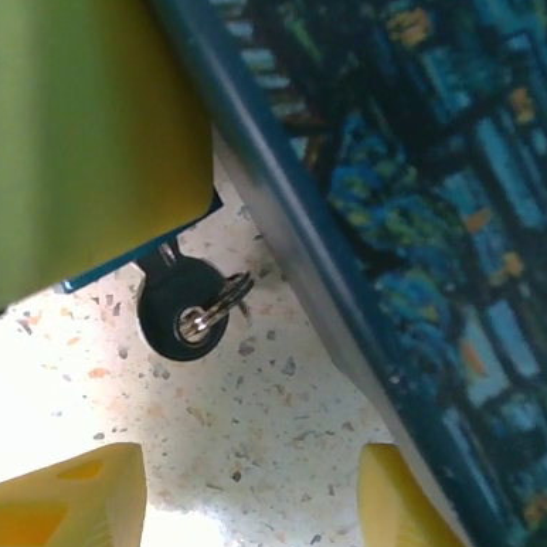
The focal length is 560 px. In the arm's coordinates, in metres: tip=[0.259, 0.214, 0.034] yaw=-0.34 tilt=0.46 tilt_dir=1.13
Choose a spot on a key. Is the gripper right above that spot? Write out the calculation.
Key: at (189, 318)
Going straight down, the gripper lands at: (245, 428)
Error right in the picture: about -0.011 m
Error up in the picture: about 0.024 m
Picture right, in the arm's axes = (cos(yaw), sin(yaw)) = (cos(-0.34), sin(-0.34)) = (0.943, -0.333)
Picture up, in the arm's axes = (-sin(yaw), cos(yaw)) = (0.333, 0.943)
Move = error right * picture right + error up * picture up = -0.011 * (0.943, -0.333) + 0.024 * (0.333, 0.943) = (-0.002, 0.026) m
Goal = tip + move = (0.259, 0.214) + (-0.002, 0.026) = (0.257, 0.240) m
Length of the move = sqrt((-0.002)^2 + 0.026^2) = 0.026 m
Lined up (within 0.02 m)? 0.026 >= 0.02, so no
